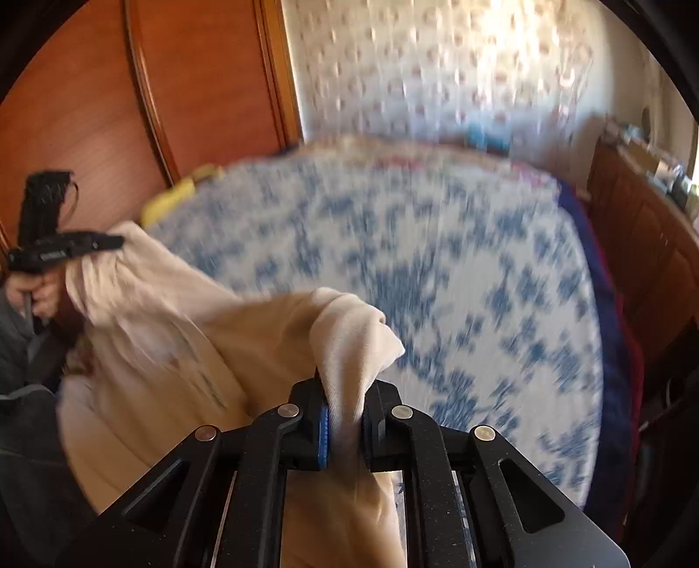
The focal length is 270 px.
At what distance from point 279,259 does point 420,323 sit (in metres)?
0.166

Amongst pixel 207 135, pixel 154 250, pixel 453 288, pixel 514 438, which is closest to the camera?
pixel 514 438

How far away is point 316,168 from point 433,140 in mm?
1769

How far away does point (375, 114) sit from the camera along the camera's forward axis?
5.920 ft

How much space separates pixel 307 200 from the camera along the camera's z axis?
0.371 metres

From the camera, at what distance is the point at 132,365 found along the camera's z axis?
0.655ft

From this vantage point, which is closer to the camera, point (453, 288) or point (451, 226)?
point (453, 288)

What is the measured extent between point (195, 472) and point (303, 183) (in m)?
0.430

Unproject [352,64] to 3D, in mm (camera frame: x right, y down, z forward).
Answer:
(80, -1740, 1544)

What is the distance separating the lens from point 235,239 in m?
0.330

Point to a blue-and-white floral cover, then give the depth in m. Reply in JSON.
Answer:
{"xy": [459, 271], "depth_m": 0.243}

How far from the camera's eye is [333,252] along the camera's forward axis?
28.4 cm

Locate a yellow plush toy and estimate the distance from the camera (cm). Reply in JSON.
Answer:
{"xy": [171, 201], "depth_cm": 59.6}

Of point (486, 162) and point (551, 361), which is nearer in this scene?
point (551, 361)

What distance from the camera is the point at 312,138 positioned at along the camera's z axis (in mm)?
2197

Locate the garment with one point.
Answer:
[175, 332]

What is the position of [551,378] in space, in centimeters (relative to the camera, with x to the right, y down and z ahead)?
(16.3, 6.9, 15.4)

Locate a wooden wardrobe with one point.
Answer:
(131, 109)

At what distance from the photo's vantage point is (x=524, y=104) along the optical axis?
120.1 centimetres

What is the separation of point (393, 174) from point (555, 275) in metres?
0.290

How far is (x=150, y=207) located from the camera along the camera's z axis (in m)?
0.567
